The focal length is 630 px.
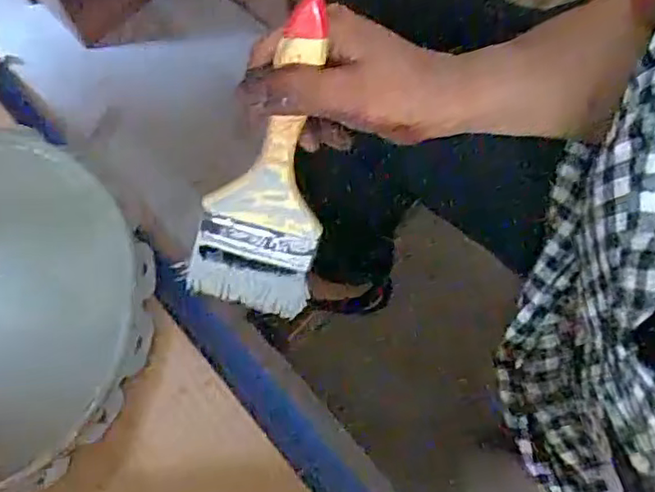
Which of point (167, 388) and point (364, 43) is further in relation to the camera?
point (167, 388)

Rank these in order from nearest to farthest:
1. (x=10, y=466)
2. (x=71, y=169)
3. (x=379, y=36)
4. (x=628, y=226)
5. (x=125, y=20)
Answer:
1. (x=628, y=226)
2. (x=379, y=36)
3. (x=10, y=466)
4. (x=71, y=169)
5. (x=125, y=20)

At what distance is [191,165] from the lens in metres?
0.903

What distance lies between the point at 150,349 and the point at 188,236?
0.461m

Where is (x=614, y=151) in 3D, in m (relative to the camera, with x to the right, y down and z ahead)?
(0.129, -0.043, 0.302)

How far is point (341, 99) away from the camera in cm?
31.1

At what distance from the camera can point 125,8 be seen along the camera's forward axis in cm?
92.3

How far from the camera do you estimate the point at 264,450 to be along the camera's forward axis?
48.1cm

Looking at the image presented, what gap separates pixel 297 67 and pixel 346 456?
0.311 m

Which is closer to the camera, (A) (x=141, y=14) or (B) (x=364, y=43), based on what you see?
(B) (x=364, y=43)

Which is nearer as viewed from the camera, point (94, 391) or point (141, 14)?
point (94, 391)

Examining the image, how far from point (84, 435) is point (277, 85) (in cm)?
30.0

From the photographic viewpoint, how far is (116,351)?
46.7 centimetres

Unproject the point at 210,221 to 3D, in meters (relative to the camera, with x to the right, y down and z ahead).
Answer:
(-0.071, -0.015, 0.375)

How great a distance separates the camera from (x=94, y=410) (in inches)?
17.90

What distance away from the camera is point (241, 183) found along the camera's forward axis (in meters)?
0.361

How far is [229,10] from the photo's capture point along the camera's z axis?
0.925 m

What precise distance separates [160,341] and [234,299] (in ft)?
0.343

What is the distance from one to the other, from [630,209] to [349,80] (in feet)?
0.453

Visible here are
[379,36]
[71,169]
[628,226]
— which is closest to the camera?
[628,226]

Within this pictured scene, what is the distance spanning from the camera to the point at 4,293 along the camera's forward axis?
1.568ft

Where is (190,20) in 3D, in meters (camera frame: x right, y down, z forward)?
(-0.211, -0.350, 0.948)

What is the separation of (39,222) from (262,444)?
9.80 inches
